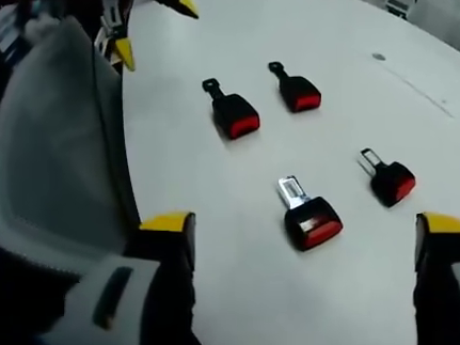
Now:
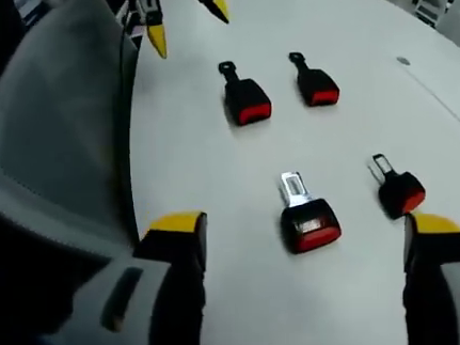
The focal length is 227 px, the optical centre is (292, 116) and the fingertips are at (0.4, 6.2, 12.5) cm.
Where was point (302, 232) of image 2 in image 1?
[305, 230]
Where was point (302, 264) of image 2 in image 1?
[309, 259]
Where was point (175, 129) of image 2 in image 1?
[170, 150]
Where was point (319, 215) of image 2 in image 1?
[318, 212]
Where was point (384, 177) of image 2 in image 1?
[374, 170]
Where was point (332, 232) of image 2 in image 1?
[334, 226]
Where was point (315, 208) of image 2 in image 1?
[314, 207]
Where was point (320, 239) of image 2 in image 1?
[324, 234]
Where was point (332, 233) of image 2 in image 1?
[334, 227]
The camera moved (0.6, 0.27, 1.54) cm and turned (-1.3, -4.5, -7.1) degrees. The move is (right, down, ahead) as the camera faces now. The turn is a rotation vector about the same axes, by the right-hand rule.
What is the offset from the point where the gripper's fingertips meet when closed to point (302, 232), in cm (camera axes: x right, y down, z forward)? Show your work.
Match in image 1: (305, 230)
Lens distortion: too large to triangulate
Depth ≈ 18.5 cm
Right of the camera ≈ 0.8 cm
Down from the camera ≈ 10.4 cm
Offset = (right, down, depth) − fingertips = (0.8, 10.4, 18.5) − (0.4, 6.2, 12.5) = (0.4, 4.2, 6.0) cm
Between the fingers? no
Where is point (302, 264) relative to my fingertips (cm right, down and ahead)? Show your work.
Match in image 1: (309, 259)
Lens distortion: too large to triangulate
Depth ≈ 18.3 cm
Right of the camera ≈ 0.9 cm
Down from the camera ≈ 14.2 cm
Offset = (right, down, depth) − fingertips = (0.9, 14.2, 18.3) − (0.4, 6.2, 12.5) = (0.5, 8.0, 5.8) cm
Between the fingers? no
